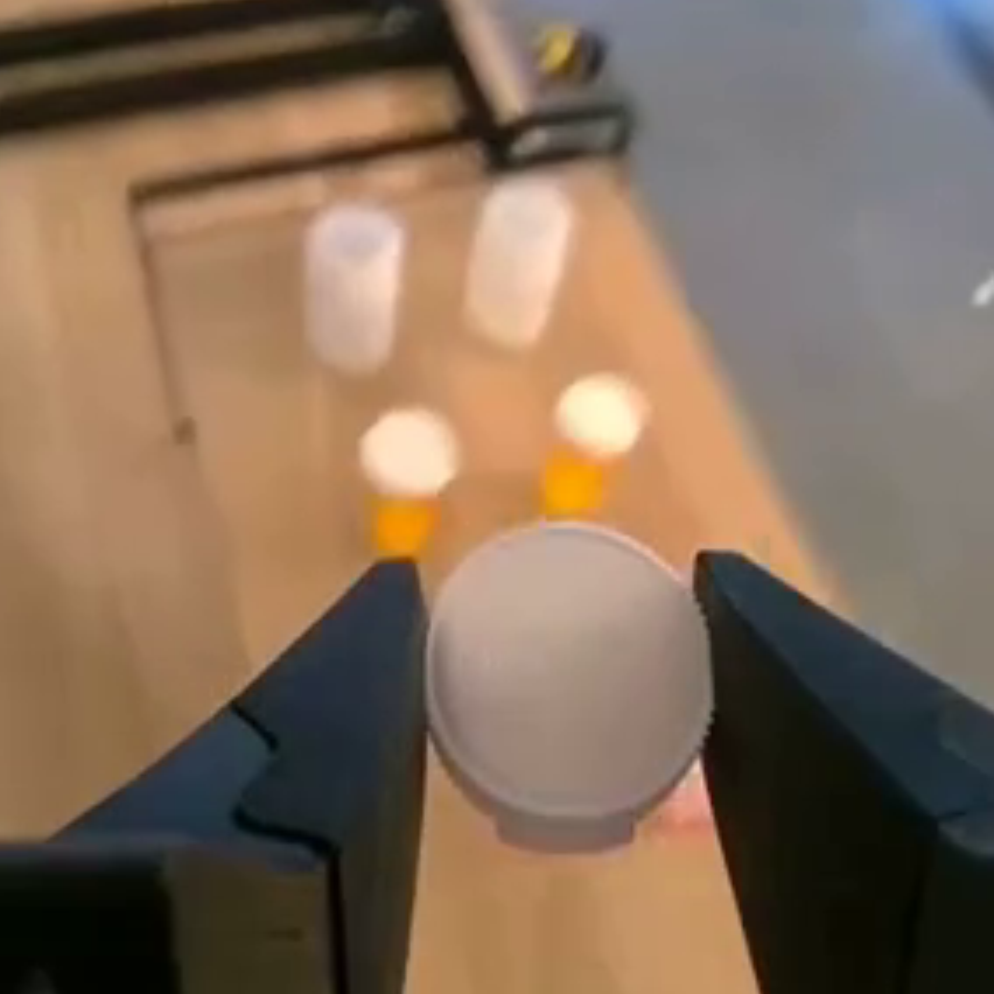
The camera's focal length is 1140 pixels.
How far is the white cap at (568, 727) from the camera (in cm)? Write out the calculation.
Actual size ≈ 2.7 cm
Opposite edges: (568, 523), (568, 848)
Apparent size = 848 - 523 = 325 px
Depth = focal length × actual size / apparent size = 1140 × 2.7 / 325 = 9.5 cm
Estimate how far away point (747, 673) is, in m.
0.09
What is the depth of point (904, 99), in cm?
198.3
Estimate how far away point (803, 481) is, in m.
1.59
